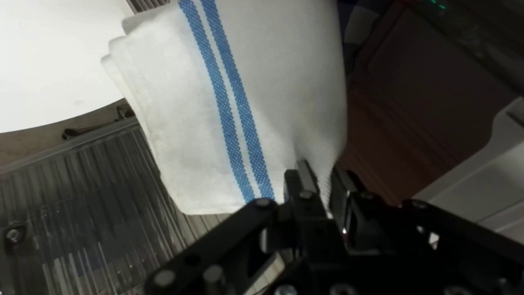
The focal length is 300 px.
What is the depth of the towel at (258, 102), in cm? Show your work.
True size ~ 13.4 cm
Edges: (134, 111), (345, 97)
Size in pixels = sqrt((345 - 134)**2 + (111 - 97)**2) = 211 px
Distance = focal length * true size / size in pixels = 300 * 13.4 / 211 = 19.1 cm
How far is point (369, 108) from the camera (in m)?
0.46
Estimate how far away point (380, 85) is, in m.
0.45
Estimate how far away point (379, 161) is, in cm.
40.8
